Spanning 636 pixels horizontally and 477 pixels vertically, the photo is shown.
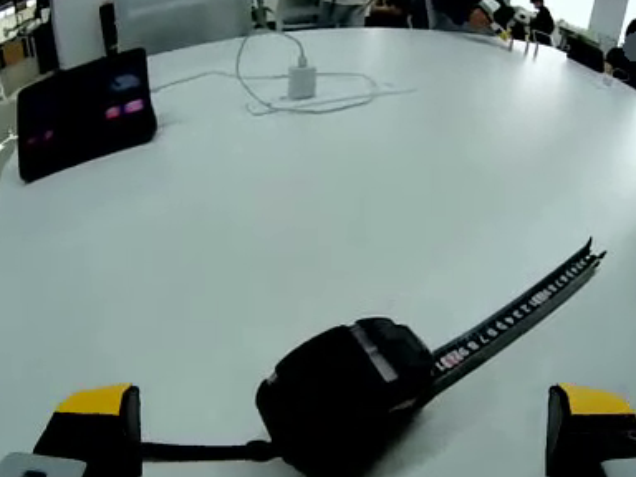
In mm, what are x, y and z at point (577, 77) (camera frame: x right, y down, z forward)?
(974, -622, 964)

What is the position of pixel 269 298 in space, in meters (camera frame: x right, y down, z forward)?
(-0.037, 0.045, 0.261)

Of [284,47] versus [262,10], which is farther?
[262,10]

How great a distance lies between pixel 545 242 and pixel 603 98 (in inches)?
38.13

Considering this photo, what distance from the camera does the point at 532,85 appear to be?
740 mm

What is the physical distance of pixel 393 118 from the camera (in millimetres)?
503

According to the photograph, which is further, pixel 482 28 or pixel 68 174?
pixel 482 28

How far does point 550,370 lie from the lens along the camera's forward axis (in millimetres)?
208

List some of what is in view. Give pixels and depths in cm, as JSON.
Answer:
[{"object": "thin black strap", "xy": [201, 452], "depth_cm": 17.1}]

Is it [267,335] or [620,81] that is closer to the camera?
[267,335]

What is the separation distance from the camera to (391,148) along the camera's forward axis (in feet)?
1.42

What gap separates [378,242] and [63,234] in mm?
332

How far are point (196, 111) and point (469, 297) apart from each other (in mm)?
481

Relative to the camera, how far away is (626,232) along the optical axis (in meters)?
0.32

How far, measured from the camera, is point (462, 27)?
3.974ft

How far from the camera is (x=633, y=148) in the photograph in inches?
20.21

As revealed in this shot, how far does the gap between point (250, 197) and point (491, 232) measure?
0.24 metres

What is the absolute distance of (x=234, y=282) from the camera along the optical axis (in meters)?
0.27
